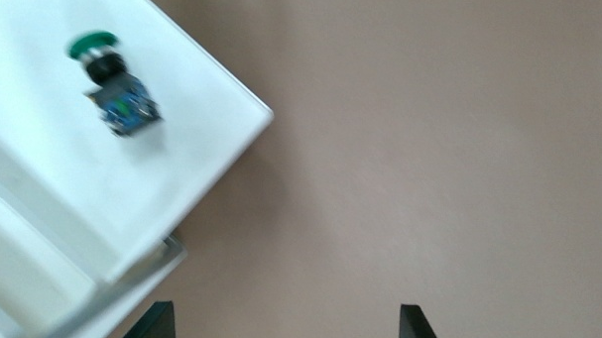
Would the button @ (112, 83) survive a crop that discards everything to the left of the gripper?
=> No
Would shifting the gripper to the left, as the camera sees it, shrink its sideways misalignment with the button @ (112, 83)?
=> Yes
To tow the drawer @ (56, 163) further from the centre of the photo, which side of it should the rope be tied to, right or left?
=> Left
